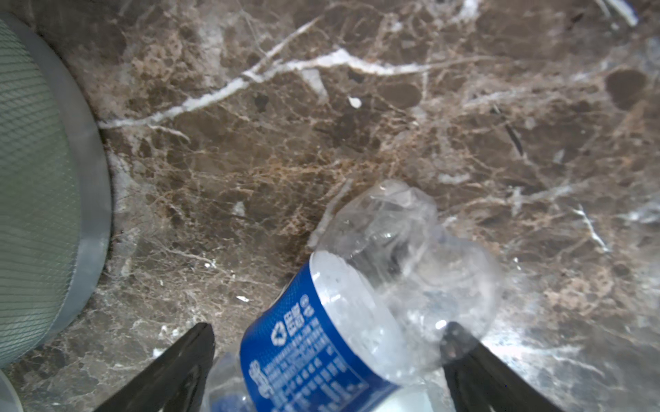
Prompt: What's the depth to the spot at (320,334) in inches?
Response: 2.9

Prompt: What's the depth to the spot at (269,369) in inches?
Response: 3.2

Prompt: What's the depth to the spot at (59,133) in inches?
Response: 4.6

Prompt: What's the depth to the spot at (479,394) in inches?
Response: 2.9

